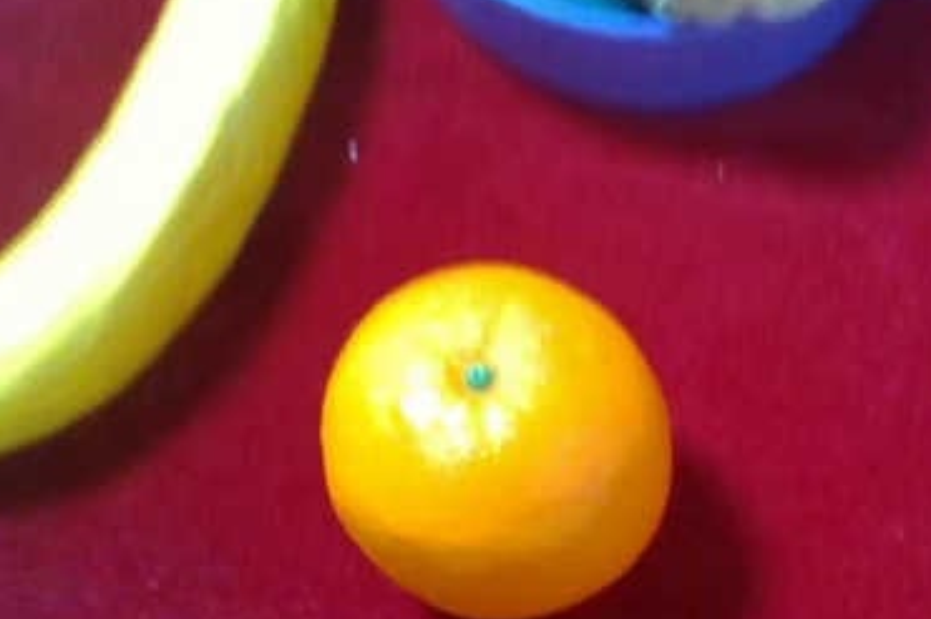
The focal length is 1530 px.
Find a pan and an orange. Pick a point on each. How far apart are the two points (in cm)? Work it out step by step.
Pan: pixel (605, 41), depth: about 37.7 cm
Orange: pixel (496, 436), depth: about 30.5 cm
Offset in the image plane: about 10.2 cm
Depth offset = 37.7 - 30.5 = 7.2 cm
Straight-line distance = sqrt(offset in the image plane^2 + depth offset^2) = sqrt(10.2^2 + 7.2^2) = 12.5 cm
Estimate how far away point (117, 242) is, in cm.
35.2
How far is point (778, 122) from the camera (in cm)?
40.8
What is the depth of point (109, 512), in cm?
36.9
